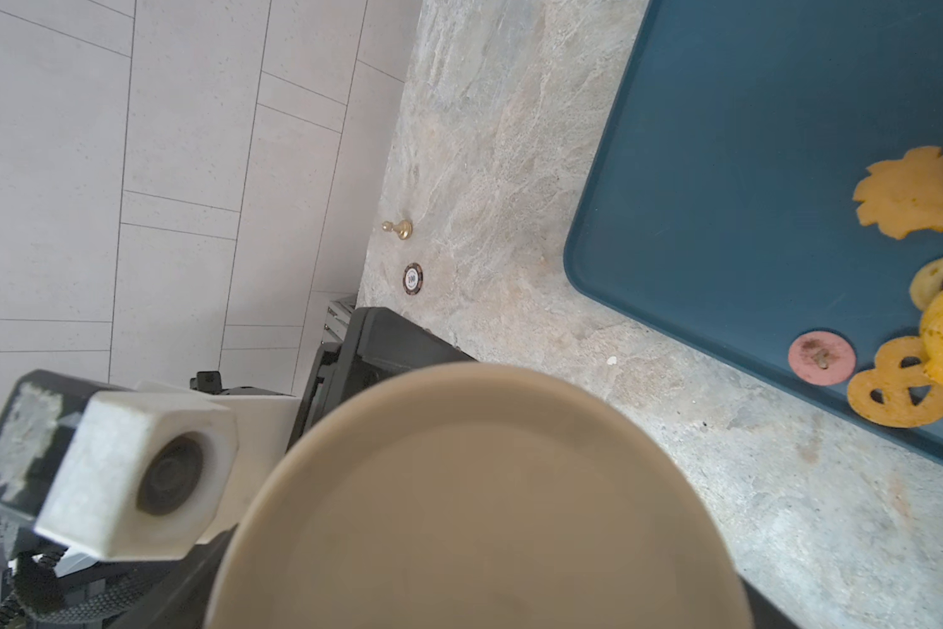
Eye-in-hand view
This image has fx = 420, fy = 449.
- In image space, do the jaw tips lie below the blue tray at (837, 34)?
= yes
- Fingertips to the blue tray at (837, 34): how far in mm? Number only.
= 352
